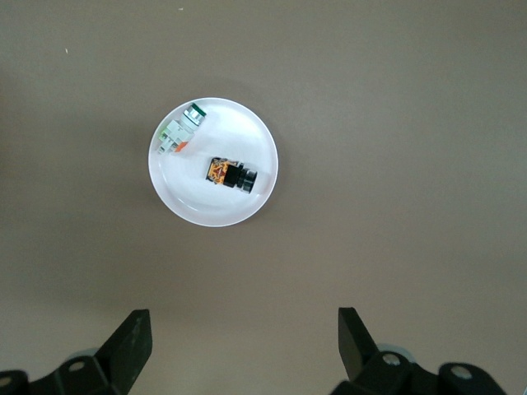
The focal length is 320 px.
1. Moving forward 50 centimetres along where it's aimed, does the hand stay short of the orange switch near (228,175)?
No.
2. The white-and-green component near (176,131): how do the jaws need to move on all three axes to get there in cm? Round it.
10 centimetres left, 12 centimetres up and 28 centimetres forward, relative to the hand.
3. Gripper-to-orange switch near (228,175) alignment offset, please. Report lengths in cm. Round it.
4 centimetres left and 6 centimetres up to line up with the orange switch near (228,175).
